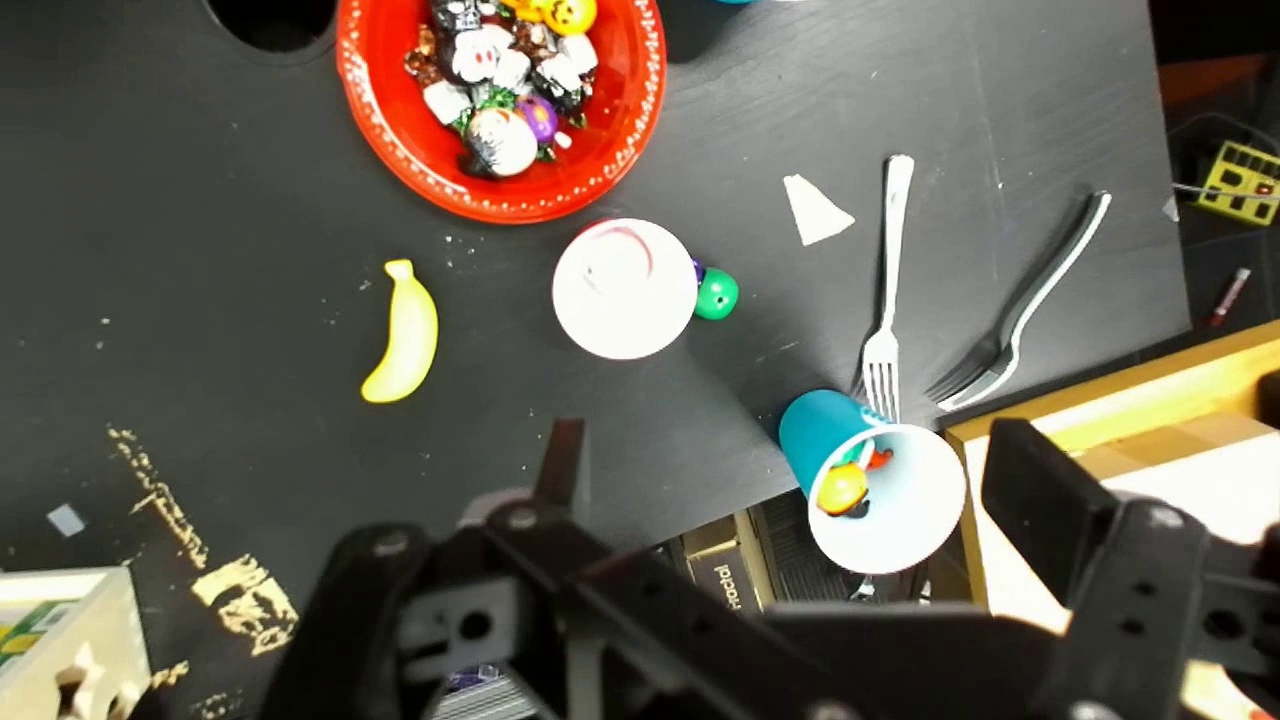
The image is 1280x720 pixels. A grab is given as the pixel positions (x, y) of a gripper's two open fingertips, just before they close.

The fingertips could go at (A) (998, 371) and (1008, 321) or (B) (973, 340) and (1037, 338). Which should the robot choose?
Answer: B

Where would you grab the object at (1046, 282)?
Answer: [[1002, 279], [1047, 318]]

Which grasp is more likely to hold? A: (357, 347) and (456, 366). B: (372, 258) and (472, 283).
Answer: A

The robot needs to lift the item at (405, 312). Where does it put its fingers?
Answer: [[375, 325], [453, 343]]

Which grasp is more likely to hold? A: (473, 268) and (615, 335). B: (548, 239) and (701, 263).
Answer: B

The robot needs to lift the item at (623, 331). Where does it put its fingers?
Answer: [[562, 338], [700, 281]]

